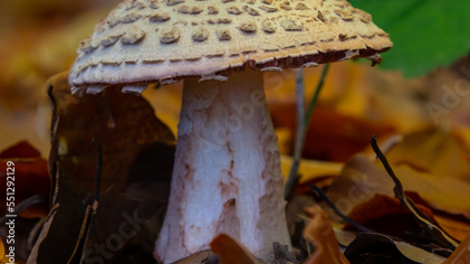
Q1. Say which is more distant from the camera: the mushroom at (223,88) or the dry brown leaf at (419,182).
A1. dry brown leaf

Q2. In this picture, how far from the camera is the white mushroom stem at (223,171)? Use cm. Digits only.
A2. 29.2

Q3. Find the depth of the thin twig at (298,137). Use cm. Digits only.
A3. 33.8

